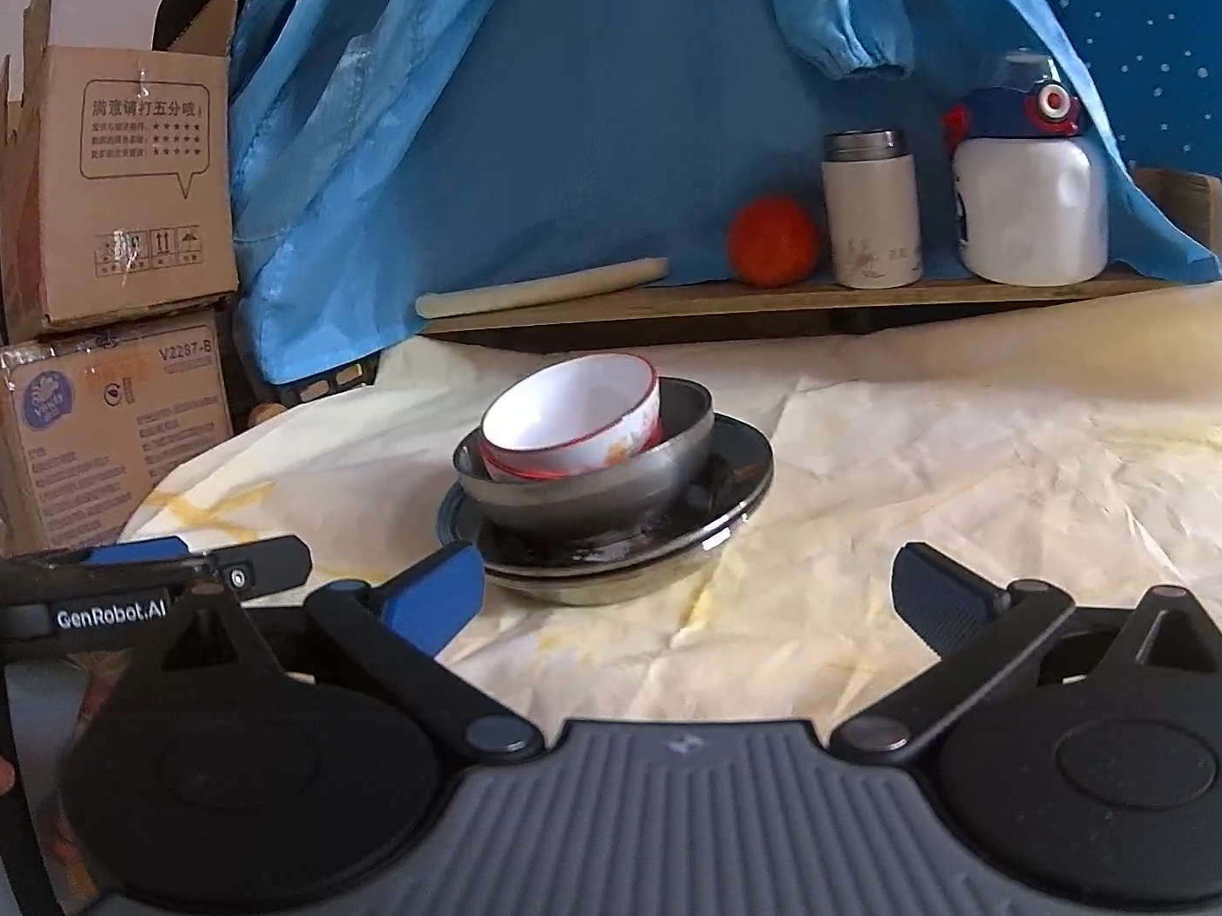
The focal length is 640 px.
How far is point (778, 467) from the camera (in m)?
0.344
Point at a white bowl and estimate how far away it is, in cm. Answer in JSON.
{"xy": [601, 391], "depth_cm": 31.2}
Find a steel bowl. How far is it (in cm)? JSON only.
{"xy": [572, 508], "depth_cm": 25.3}
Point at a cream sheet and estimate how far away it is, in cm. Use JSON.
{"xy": [1104, 449], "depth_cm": 29.1}
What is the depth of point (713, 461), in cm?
30.6
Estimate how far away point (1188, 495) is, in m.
0.235
